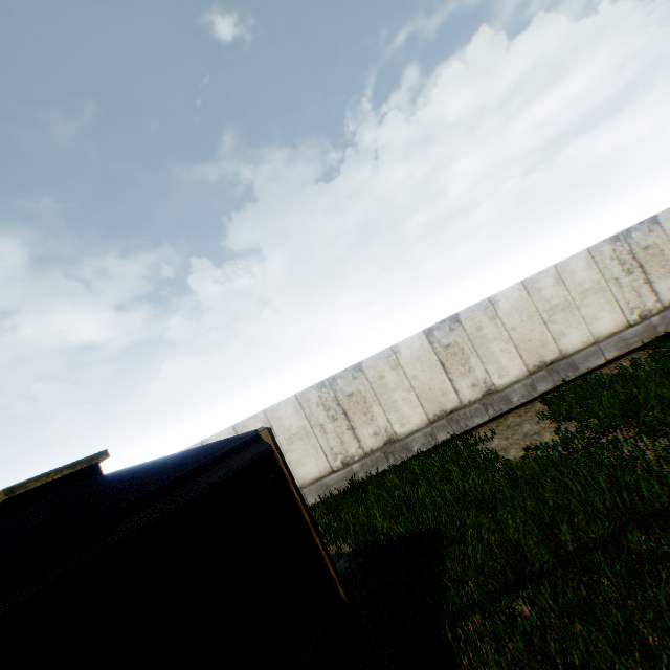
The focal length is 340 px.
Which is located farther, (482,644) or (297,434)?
(297,434)

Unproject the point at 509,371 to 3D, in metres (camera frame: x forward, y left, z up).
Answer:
(11.25, -5.85, -1.21)

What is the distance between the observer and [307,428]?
37.6ft

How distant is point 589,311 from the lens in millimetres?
11195

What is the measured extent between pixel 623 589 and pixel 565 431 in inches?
171

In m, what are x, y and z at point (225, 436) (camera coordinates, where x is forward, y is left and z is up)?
(11.58, 3.78, -3.49)

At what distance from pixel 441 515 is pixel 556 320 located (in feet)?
25.7

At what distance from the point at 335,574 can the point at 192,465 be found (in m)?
1.73

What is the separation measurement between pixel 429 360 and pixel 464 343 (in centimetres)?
129

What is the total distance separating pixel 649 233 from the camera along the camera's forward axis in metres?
11.2

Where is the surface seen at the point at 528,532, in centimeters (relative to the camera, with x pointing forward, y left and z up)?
(573, -330, -337)

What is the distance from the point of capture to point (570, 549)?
488cm

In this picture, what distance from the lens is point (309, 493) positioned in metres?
11.4

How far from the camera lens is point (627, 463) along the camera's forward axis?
5867mm

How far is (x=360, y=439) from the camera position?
1138 centimetres

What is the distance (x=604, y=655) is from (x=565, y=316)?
390 inches

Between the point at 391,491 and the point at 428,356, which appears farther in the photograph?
the point at 428,356

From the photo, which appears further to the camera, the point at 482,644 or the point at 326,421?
the point at 326,421

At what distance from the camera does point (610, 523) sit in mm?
5152

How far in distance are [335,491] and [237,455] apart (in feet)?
30.5

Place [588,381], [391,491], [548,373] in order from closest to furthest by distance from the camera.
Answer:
[391,491] < [588,381] < [548,373]

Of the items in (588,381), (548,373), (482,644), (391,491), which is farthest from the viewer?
(548,373)

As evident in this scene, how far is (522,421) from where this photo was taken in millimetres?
10266
